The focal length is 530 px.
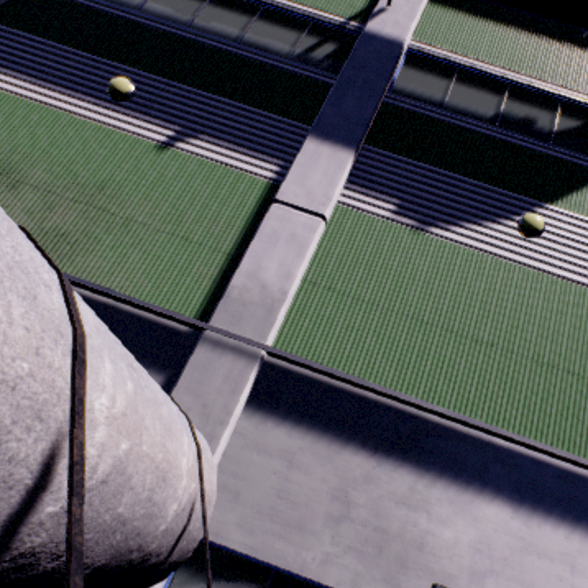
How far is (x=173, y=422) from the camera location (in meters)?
4.58

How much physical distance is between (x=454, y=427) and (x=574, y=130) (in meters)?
6.87

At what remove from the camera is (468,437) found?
292 inches

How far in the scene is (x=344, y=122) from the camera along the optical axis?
9.78 metres

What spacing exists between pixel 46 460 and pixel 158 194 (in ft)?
24.4

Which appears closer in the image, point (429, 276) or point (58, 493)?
point (58, 493)

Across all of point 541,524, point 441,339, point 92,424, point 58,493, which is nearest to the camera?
point 58,493

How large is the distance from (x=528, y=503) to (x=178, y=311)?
5.82 meters

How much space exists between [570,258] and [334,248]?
4165 mm

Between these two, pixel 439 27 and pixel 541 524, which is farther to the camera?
pixel 439 27

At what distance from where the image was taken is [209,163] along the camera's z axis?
31.7ft

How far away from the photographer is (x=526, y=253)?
342 inches

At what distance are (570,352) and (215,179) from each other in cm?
667

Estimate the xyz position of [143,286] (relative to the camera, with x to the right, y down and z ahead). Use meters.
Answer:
(-2.27, -0.14, 8.63)

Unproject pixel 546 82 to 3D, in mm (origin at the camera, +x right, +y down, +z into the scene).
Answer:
(5431, -4554, 10482)

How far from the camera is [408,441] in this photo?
743cm

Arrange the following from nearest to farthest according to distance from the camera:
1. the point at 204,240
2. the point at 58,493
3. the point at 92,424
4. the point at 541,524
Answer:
the point at 58,493 → the point at 92,424 → the point at 541,524 → the point at 204,240

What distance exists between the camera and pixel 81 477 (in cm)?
243

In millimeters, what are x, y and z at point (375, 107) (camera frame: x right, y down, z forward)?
(1615, -3635, 9957)

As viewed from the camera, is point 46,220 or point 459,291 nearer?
point 459,291

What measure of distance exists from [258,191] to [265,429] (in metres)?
4.12

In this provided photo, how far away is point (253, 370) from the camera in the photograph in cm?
776

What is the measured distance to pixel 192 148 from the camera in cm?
982
